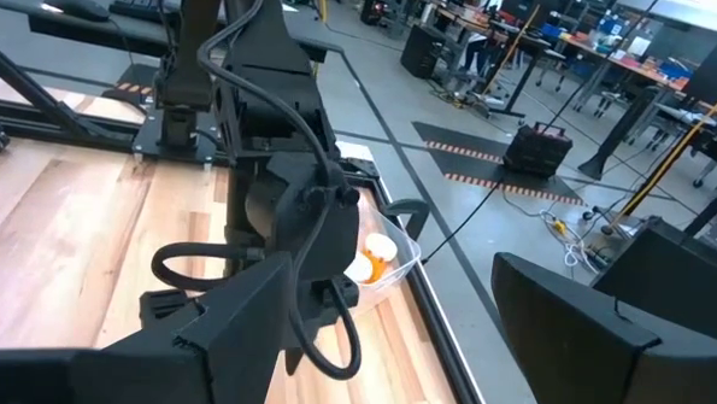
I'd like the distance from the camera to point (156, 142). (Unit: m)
0.65

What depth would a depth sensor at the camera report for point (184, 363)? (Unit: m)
0.05

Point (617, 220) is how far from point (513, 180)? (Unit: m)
0.80

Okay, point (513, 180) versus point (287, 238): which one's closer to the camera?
point (287, 238)

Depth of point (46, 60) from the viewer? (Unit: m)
2.46

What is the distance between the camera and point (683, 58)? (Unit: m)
4.30

